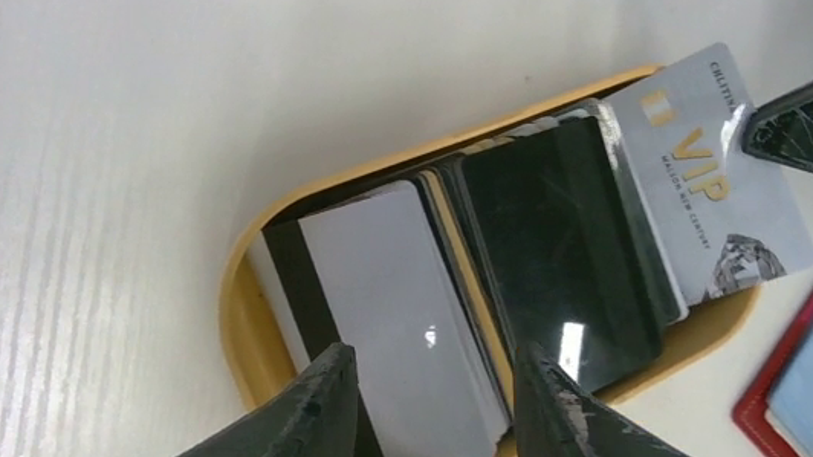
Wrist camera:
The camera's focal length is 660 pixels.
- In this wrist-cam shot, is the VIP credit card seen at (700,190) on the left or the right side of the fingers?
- To grasp the VIP credit card seen at (700,190), the jaws have to slide right.
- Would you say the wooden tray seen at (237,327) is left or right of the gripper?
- Aligning the TCP with the wooden tray seen at (237,327) requires a shift to the left.
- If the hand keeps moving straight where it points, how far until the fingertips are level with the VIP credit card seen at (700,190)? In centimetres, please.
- The along-axis distance from the fingertips to the VIP credit card seen at (700,190) works out to 8.7 cm.
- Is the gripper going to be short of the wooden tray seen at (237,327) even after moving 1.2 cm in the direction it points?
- yep
